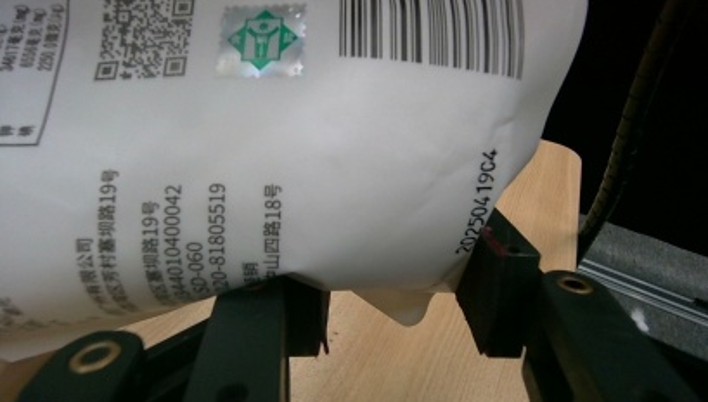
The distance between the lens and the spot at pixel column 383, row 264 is seven centimetres.
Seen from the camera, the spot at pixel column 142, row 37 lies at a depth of six centimetres.
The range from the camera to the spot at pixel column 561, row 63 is seven centimetres.
